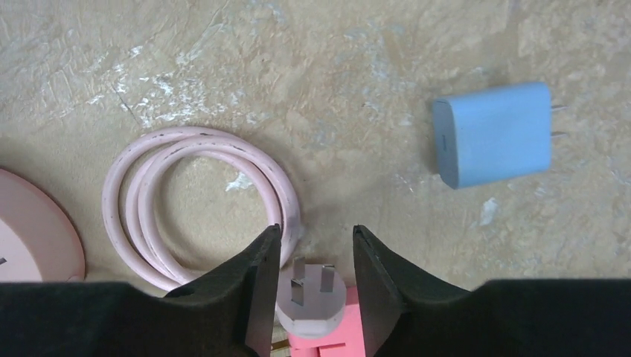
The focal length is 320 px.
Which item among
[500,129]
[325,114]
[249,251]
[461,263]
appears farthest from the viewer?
[461,263]

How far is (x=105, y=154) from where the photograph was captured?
0.537ft

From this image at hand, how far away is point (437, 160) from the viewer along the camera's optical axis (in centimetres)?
16.6

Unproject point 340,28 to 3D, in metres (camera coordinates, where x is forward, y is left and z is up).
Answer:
(0.150, -0.009, 0.072)

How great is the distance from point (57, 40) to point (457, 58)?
188 mm

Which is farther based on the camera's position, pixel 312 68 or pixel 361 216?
pixel 361 216

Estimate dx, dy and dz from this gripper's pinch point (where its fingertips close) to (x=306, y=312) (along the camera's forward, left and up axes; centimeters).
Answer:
(0.6, 0.5, -3.6)

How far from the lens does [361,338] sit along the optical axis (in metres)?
0.18

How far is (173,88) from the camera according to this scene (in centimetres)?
15.6

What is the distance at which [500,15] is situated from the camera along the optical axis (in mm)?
150

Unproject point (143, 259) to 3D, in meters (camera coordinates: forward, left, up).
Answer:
(0.181, 0.100, -0.043)

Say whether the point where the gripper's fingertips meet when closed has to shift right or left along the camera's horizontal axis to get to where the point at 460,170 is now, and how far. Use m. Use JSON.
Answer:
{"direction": "right", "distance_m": 0.063}

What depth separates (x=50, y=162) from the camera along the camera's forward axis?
0.538 ft

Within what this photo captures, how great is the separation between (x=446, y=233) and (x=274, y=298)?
10.6 centimetres

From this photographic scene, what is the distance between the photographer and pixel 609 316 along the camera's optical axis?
0.03 meters

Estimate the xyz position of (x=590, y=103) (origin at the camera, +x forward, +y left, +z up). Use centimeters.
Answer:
(16.2, -13.6, 4.1)

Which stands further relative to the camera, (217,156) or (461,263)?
(461,263)

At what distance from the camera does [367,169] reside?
0.17m

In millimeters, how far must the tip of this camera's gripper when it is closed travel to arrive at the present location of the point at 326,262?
40

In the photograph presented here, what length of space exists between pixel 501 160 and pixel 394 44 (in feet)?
0.23

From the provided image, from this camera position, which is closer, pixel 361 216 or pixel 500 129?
pixel 500 129

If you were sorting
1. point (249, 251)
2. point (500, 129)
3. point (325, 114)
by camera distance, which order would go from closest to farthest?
point (249, 251), point (500, 129), point (325, 114)

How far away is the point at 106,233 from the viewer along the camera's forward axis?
176mm

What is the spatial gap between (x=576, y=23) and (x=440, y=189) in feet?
0.33

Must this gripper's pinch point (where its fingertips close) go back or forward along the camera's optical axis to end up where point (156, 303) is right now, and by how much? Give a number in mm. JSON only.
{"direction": "back", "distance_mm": 107}

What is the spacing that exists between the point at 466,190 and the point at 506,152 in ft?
0.13

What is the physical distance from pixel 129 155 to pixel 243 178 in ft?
0.19
